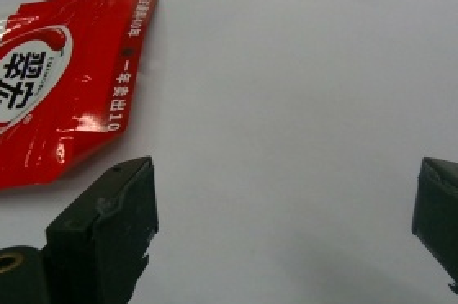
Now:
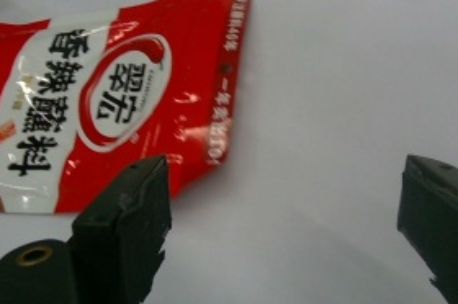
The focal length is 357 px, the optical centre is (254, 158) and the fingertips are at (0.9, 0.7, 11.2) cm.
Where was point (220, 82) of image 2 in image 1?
[122, 64]
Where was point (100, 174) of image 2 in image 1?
out of view
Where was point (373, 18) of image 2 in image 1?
[271, 13]
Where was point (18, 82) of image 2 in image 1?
out of view
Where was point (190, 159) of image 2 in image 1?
[85, 134]
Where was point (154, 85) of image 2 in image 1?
[53, 70]
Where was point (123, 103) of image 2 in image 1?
[18, 89]
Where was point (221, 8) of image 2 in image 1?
[127, 3]
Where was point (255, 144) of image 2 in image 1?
[158, 123]
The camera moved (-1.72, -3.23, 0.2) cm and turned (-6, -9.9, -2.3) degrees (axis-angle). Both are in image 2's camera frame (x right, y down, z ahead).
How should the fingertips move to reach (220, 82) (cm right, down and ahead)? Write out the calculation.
Match in image 1: (122, 64)
Lens distortion: small
Without the rotation = (122, 64) rotated by (6, 9.9, 2.3) degrees = (190, 24)
Parallax in y = 24 - 82 = -58 px
Pixels from centre = 24 - 158 = -134 px
Depth = (focal length * move down - pixels from centre * move ahead) / parallax = (357 * (-3.23) - (-134) * 0.2) / (-58) = (-1153.11 - (-26.8)) / (-58) = -1126.31 / (-58) = 19.4 cm
Right of the camera = (x - centre x) * depth / focal length = (220 - 254) * 19.4 / 357 = -1.8 cm
Down from the camera = (y - centre y) * depth / focal length = (82 - 158) * 19.4 / 357 = -4.1 cm
Offset = (right, down, depth) - fingertips = (-1.8, -4.1, 19.4) - (0.9, 0.7, 11.2) = (-2.7, -4.8, 8.2) cm
Is that point where the fingertips would close? no
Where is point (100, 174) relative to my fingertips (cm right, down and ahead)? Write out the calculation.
Match in image 1: out of view, so can't triangulate
Depth ≈ 19.2 cm
Right of the camera = (x - centre x) * depth / focal length = (100 - 254) * 19.2 / 357 = -8.3 cm
Down from the camera = (y - centre y) * depth / focal length = (174 - 158) * 19.2 / 357 = 0.9 cm
Offset = (right, down, depth) - fingertips = (-8.3, 0.9, 19.2) - (0.9, 0.7, 11.2) = (-9.2, 0.2, 8.0) cm
Is that point where the fingertips would close? no
